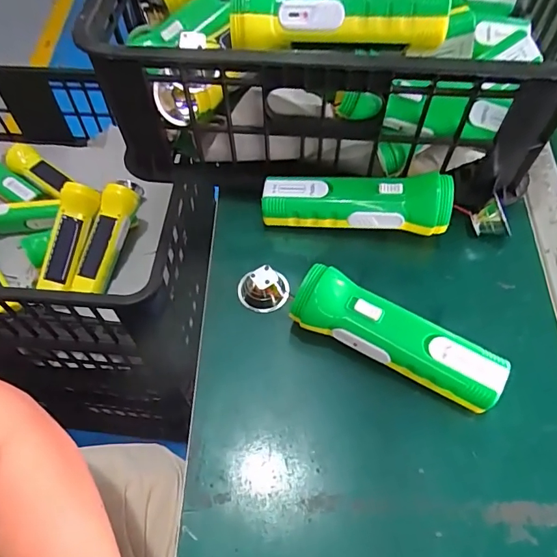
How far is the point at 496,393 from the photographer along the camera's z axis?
1.022ft

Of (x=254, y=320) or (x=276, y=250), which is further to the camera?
(x=276, y=250)

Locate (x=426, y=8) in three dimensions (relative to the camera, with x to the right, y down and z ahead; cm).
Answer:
(11.0, -19.7, 36.7)

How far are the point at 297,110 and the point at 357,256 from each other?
0.139 meters

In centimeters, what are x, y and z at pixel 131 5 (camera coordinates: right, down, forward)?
(-14.6, -26.5, 47.8)

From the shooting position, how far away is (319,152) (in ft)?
1.432

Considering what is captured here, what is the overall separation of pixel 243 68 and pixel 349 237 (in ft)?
0.547

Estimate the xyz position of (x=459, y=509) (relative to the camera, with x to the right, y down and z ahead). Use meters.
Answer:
(0.126, 0.160, 0.295)

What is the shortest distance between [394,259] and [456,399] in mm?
154

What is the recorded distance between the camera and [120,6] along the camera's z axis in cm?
44.6

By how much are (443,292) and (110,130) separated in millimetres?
618

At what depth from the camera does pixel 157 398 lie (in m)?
0.798

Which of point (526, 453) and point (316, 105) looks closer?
point (526, 453)

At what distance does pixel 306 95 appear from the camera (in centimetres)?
38.3

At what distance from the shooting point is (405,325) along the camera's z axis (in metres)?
0.335

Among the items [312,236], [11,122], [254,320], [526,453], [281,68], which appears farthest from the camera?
[11,122]

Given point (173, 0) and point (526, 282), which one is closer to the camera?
point (526, 282)

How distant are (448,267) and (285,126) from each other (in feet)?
0.637

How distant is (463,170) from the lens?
1.528 feet

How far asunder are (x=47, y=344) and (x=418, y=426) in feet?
1.716

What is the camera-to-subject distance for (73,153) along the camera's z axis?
82.3cm

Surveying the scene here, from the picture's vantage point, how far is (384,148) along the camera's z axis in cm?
41.9

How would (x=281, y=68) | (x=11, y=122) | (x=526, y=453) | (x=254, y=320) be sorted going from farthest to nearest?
1. (x=11, y=122)
2. (x=254, y=320)
3. (x=281, y=68)
4. (x=526, y=453)
